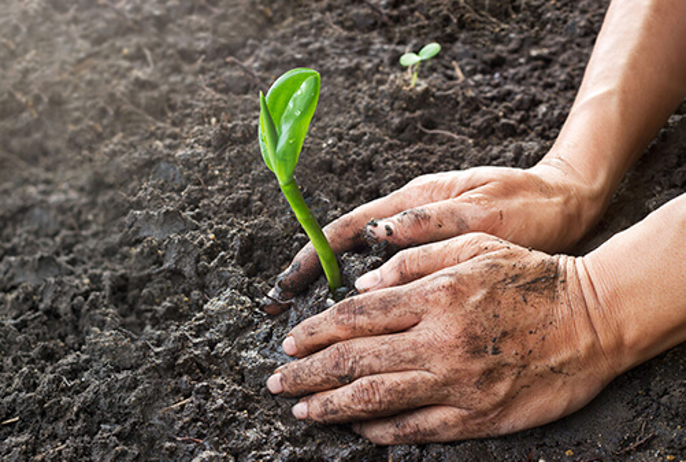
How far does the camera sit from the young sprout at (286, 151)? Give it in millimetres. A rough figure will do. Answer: 485 millimeters.
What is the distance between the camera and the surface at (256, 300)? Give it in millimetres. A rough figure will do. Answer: 590 millimeters.
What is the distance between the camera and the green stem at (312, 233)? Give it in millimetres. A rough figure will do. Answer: 525 millimeters.
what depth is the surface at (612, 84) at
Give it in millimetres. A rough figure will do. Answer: 602 millimeters.
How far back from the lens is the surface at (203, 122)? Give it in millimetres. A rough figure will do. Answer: 730 millimeters.
